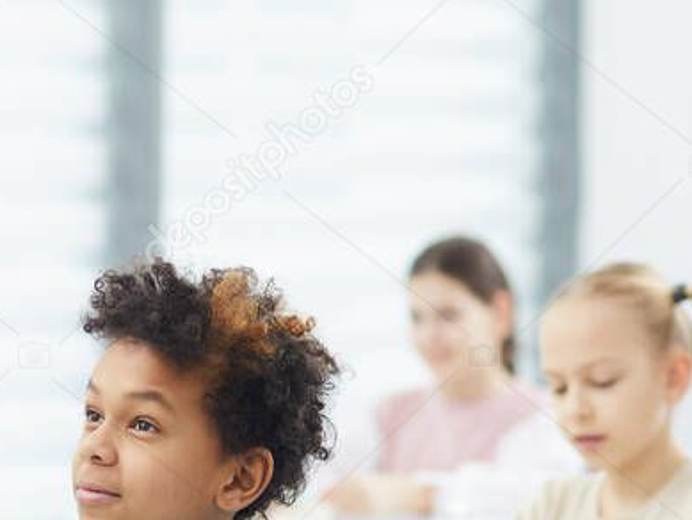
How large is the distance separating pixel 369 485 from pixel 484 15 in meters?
3.85

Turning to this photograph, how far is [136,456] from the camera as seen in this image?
3610 millimetres

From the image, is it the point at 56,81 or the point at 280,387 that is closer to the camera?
the point at 280,387

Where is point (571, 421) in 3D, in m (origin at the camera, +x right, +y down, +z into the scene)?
(0.29, 0.21, 5.33)

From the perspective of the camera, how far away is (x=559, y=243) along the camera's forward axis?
11985mm

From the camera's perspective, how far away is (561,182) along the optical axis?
39.3ft

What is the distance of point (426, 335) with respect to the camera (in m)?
8.94

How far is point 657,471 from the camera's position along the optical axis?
208 inches

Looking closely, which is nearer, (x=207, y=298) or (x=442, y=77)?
(x=207, y=298)

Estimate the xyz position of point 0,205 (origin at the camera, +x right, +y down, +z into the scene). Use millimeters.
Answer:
(-797, -125, 9482)

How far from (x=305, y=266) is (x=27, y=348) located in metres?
1.25

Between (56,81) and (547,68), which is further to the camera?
(547,68)

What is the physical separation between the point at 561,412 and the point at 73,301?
14.8 ft

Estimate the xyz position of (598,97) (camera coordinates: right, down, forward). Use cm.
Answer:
(73, -47, 1187)

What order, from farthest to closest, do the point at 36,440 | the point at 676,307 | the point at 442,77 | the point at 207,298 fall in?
the point at 442,77 > the point at 36,440 > the point at 676,307 > the point at 207,298

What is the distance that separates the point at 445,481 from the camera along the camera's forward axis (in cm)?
802

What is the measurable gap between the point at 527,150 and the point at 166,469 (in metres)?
8.30

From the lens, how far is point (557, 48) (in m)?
11.9

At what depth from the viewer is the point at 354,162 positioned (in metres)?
10.8

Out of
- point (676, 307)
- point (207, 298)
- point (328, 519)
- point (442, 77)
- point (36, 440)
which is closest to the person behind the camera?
point (207, 298)

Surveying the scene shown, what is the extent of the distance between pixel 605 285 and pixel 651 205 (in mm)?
6151

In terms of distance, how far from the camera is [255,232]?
10.4 m

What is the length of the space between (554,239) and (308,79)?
162 centimetres
